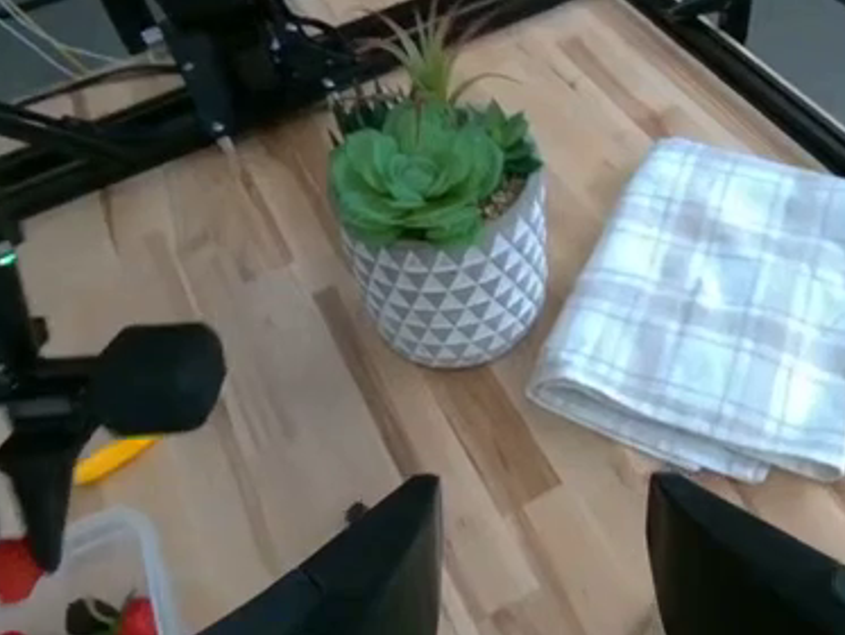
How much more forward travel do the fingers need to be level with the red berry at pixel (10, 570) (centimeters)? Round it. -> 16 centimeters
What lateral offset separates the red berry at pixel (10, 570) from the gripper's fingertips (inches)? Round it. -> 8 inches left
